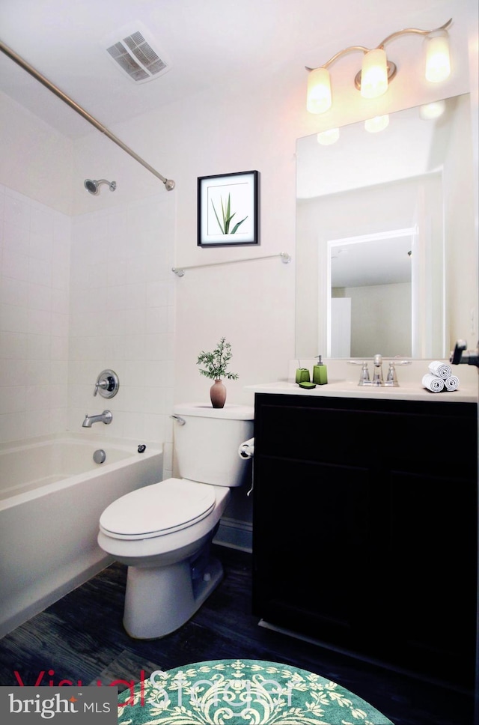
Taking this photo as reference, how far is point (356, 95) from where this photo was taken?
1.57m

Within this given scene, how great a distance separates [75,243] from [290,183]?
1563 mm

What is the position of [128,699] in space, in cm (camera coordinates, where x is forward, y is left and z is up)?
(96, 31, -93)

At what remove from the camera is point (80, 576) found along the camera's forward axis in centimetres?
150

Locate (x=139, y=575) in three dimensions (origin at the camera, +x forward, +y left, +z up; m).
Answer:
(1.24, 0.36, -0.77)

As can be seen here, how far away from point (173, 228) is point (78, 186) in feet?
3.09

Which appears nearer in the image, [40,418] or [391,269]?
[391,269]

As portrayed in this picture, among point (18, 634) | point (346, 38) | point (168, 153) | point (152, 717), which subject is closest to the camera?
point (152, 717)

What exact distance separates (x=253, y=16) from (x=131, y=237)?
1234 millimetres

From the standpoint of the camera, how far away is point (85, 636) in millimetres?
1191

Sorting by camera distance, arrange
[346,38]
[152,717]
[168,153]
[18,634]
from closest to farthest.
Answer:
[152,717] < [18,634] < [346,38] < [168,153]

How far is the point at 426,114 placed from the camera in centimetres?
144

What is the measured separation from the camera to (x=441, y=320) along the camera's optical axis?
4.59ft

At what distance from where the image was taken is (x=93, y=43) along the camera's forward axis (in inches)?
65.6

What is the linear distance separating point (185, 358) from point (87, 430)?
2.89ft

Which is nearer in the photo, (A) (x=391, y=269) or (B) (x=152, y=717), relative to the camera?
(B) (x=152, y=717)

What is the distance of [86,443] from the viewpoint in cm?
219

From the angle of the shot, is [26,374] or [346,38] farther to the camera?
[26,374]

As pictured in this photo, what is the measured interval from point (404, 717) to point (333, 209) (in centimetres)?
181

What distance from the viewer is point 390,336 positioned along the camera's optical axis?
1.49m

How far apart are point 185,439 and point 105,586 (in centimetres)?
70

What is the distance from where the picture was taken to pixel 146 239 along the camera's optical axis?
6.94ft

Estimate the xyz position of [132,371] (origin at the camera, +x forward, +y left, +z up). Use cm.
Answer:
(213, 66, -5)
